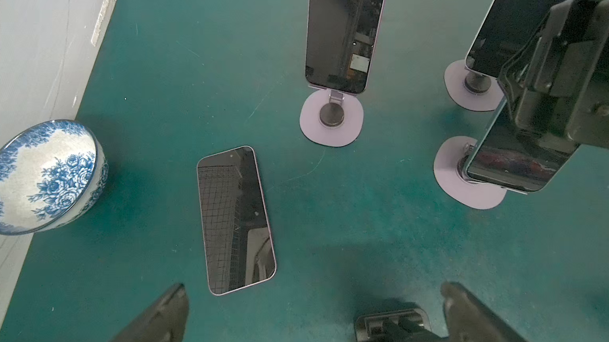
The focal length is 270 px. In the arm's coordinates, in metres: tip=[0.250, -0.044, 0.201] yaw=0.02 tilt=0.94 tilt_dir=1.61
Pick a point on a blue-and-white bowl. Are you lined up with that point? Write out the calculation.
Blue-and-white bowl: at (45, 177)
Going straight down, the gripper lands at: (320, 297)
Offset right in the image ≈ -0.325 m
Offset up in the image ≈ 0.121 m
Image right, in the arm's axes = (cos(yaw), sin(yaw)) = (cos(0.02), sin(0.02)) = (1.000, 0.020)
Image up, in the arm's axes = (-sin(yaw), cos(yaw)) = (-0.020, 1.000)
Move = offset right × image right + offset up × image up = -0.325 × (1.000, 0.020) + 0.121 × (-0.020, 1.000) = (-0.327, 0.114) m
Goal = tip + move = (0.250, -0.044) + (-0.327, 0.114) = (-0.077, 0.070) m
Distance to move = √((-0.327)² + 0.114²) = 0.346 m
Lined up (within 0.02 m)? 0.346 ≥ 0.02, so no
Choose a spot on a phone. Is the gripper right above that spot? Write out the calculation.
Phone: at (240, 263)
Going straight down, the gripper lands at: (320, 297)
Offset right in the image ≈ -0.082 m
Offset up in the image ≈ 0.031 m
Image right, in the arm's axes = (cos(yaw), sin(yaw)) = (cos(0.02), sin(0.02)) = (1.000, 0.020)
Image up, in the arm's axes = (-sin(yaw), cos(yaw)) = (-0.020, 1.000)
Move = offset right × image right + offset up × image up = -0.082 × (1.000, 0.020) + 0.031 × (-0.020, 1.000) = (-0.083, 0.029) m
Goal = tip + move = (0.250, -0.044) + (-0.083, 0.029) = (0.167, -0.015) m
Distance to move = √((-0.083)² + 0.029²) = 0.088 m
Lined up (within 0.02 m)? 0.088 ≥ 0.02, so no
